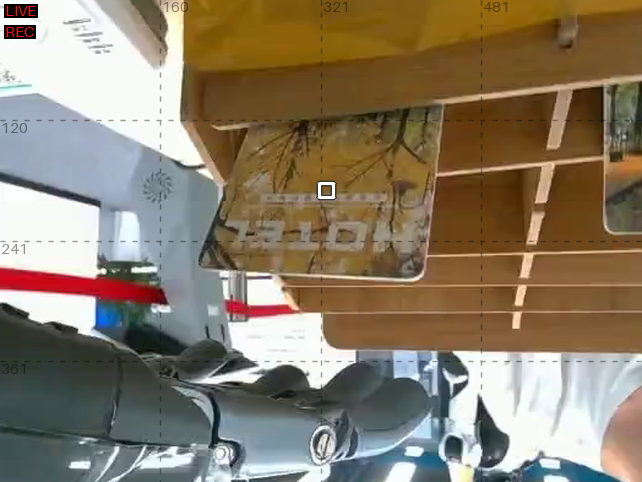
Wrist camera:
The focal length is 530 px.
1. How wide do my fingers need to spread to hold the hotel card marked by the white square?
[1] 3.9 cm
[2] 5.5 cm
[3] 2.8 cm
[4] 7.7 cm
[2]
